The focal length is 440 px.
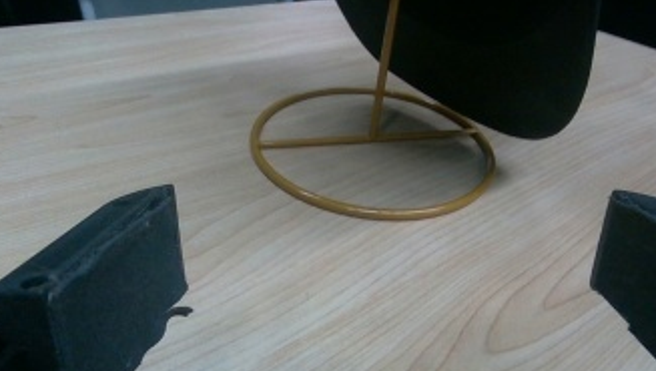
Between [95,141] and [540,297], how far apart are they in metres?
0.261

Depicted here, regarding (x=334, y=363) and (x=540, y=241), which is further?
(x=540, y=241)

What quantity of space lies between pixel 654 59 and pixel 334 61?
15.05 inches

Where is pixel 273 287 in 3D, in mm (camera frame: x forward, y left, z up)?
(186, 23, -44)

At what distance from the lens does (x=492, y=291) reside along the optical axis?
190 millimetres

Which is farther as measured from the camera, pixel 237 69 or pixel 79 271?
pixel 237 69

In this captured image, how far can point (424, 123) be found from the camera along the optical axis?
1.033 feet

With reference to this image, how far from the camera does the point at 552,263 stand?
8.12 inches

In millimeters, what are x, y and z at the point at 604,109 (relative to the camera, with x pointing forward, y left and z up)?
(360, -237, 65)

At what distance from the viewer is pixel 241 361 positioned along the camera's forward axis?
0.157 m

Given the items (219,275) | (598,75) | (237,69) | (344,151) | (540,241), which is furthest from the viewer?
(598,75)

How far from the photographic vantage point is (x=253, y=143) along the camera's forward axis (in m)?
0.271

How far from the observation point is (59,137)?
27.1 centimetres

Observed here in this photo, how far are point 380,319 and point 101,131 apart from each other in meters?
0.214

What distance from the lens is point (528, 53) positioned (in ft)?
0.660

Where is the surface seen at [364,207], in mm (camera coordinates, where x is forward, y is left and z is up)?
(227, -19, -12)

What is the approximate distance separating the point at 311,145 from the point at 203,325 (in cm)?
14.2

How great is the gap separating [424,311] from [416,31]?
0.516 ft

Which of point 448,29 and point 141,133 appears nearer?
point 448,29

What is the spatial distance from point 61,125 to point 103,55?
0.124 metres

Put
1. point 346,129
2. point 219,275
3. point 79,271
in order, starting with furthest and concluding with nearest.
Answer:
point 346,129, point 219,275, point 79,271

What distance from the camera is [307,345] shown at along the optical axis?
164 millimetres

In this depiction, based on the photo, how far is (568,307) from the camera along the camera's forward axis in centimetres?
18.5
